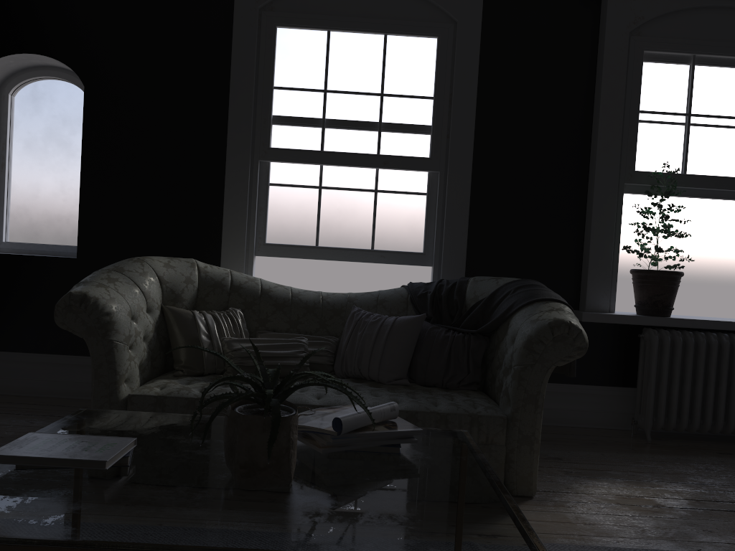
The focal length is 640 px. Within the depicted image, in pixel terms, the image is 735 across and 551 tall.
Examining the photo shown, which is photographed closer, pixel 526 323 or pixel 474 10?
pixel 526 323

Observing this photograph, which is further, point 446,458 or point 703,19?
point 703,19

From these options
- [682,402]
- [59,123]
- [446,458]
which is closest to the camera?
[446,458]

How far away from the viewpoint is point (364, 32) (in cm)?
477

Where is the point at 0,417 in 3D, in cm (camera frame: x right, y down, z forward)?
(-245, 86, 424)

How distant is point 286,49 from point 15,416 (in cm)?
323

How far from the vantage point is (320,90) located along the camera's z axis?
4.79 m

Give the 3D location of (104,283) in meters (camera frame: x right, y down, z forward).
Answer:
(-1.45, -0.03, 3.51)

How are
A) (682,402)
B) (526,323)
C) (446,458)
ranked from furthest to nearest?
(682,402)
(526,323)
(446,458)

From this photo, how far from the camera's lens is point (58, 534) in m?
1.32

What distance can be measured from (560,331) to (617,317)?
1.65 metres

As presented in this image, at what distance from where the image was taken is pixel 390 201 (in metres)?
4.89

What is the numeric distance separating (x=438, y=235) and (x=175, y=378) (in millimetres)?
2206

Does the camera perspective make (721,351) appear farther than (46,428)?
Yes

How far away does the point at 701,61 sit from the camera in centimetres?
484

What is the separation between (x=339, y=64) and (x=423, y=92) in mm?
666

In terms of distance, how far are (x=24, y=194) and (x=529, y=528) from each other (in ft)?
16.6

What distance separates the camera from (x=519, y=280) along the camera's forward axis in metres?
3.95

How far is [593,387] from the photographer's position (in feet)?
16.4

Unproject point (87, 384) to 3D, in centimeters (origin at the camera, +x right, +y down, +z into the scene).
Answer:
(-216, 74, 490)

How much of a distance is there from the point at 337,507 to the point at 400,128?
3.72 meters

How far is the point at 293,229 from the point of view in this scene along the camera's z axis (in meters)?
4.88

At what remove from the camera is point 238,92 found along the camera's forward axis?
4733 millimetres
